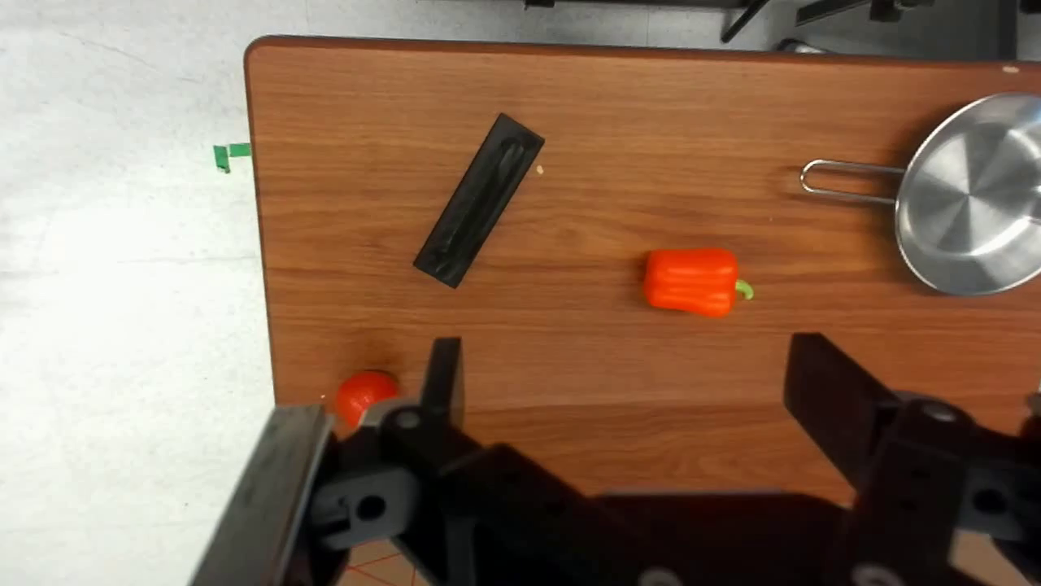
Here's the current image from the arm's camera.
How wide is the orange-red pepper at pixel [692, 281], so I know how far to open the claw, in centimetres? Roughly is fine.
About 4 centimetres.
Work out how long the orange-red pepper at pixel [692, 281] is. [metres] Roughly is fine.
It's 0.06 metres long.
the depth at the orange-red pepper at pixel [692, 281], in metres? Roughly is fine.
It's about 0.39 metres away.
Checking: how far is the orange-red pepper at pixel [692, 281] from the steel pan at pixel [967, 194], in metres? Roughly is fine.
That's roughly 0.21 metres.
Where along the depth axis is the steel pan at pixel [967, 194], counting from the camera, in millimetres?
414 millimetres, roughly.
